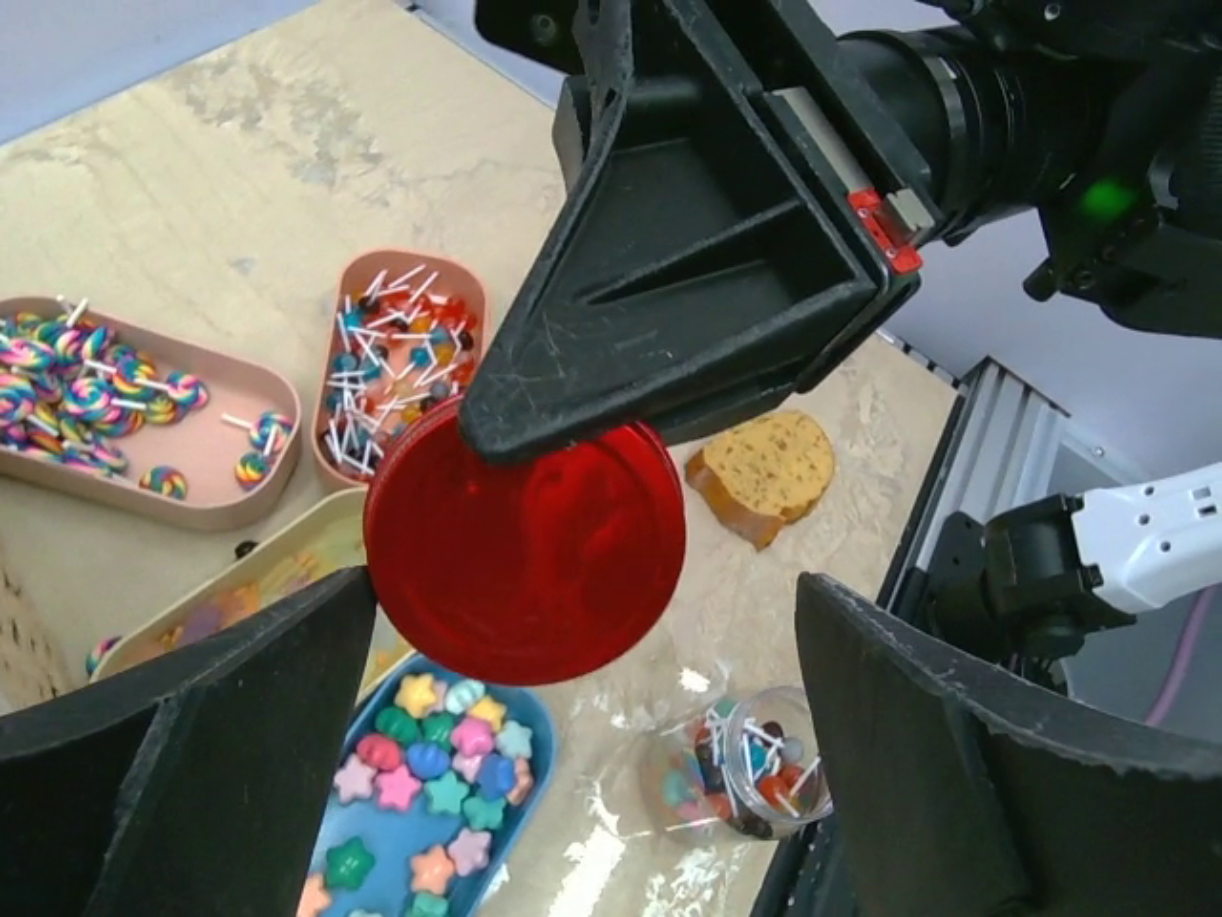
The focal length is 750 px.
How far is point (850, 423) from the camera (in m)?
0.640
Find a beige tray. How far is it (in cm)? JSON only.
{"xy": [201, 447], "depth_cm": 45.4}
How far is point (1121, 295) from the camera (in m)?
0.217
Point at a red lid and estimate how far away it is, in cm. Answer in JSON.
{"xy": [524, 574], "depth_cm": 14.8}
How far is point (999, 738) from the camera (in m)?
0.072
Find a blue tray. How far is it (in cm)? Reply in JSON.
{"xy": [396, 835], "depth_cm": 38.7}
